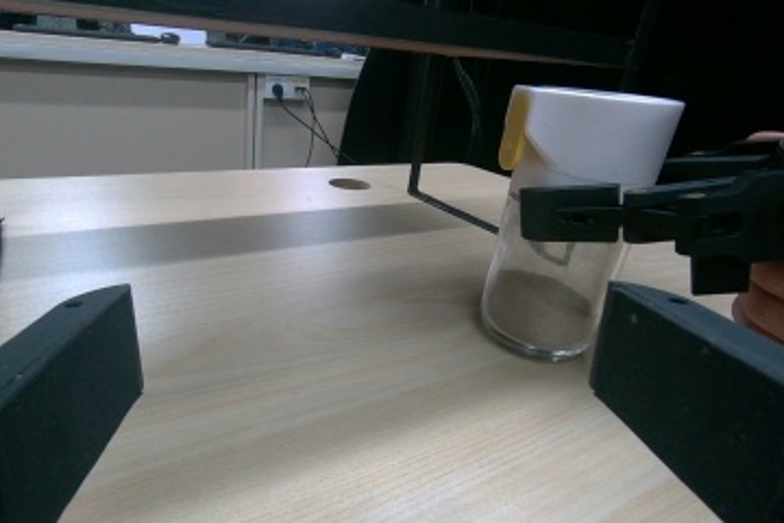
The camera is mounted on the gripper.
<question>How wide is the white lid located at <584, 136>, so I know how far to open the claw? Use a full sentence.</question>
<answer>The white lid located at <584, 136> measures 0.041 m across.</answer>
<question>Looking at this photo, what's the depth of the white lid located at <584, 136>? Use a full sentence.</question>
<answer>From the viewpoint of this photo, the white lid located at <584, 136> is 0.220 m away.</answer>
